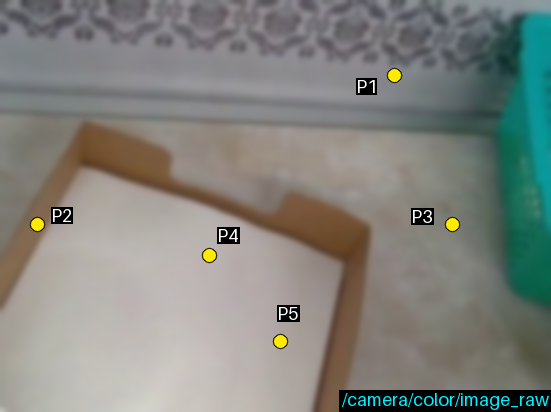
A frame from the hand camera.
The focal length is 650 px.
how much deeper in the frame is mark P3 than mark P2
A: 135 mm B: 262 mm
A
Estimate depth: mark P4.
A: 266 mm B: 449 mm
B
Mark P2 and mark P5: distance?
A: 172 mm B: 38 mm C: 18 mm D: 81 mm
A
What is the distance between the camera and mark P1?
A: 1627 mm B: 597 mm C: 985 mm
B
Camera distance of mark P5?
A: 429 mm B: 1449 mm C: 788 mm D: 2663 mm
A
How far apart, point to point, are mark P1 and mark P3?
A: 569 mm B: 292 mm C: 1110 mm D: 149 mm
D
